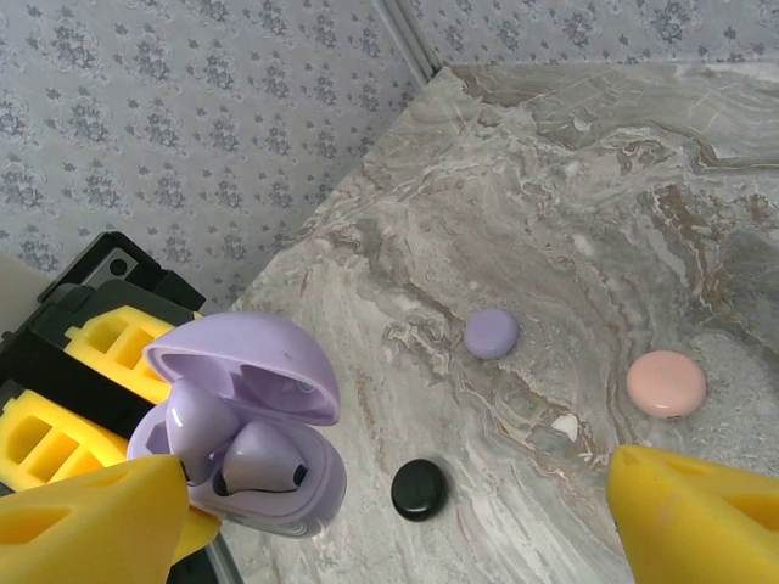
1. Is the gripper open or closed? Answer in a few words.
It is open.
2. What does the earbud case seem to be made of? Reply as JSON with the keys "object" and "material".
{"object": "earbud case", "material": "plastic"}
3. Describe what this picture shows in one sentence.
An open lilac case holding two earbuds is beside yellow and black gripper parts, above a marbled grey and brown surface with a purple, a pink and a black rounded object on it and floral wallpaper behind.
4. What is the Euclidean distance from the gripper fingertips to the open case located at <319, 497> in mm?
24 millimeters.
